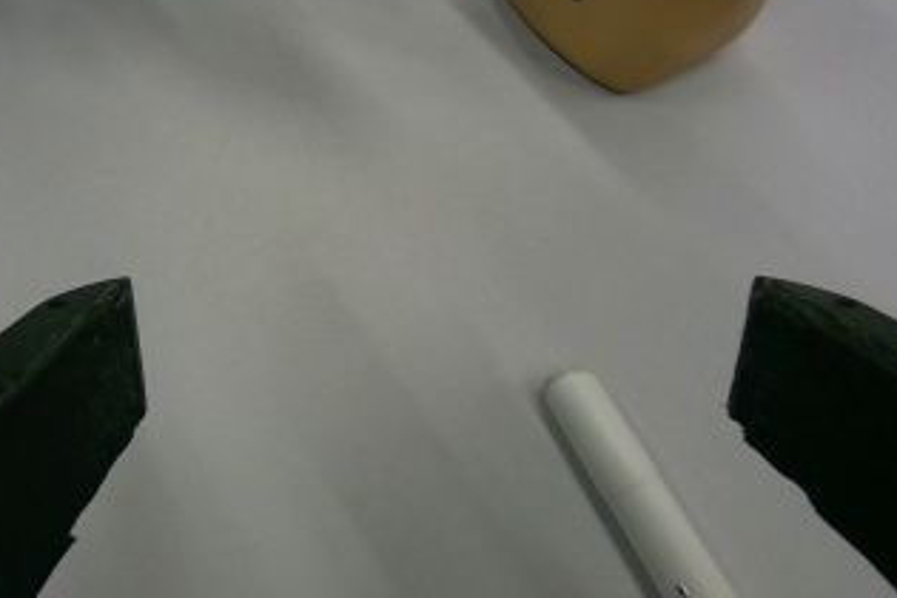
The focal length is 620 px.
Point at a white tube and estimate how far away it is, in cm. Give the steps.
Location: (642, 491)
Edge pixels: (609, 509), (660, 477)
Size in the image = √((660 - 609)² + (509 - 477)²) = 60 px
Real size ≈ 1.2 cm
Depth = focal length · real size / size in the image = 620 · 1.2 / 60 = 12.4 cm
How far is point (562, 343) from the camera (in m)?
0.153
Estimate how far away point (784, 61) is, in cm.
20.6
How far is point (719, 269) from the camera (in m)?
0.166
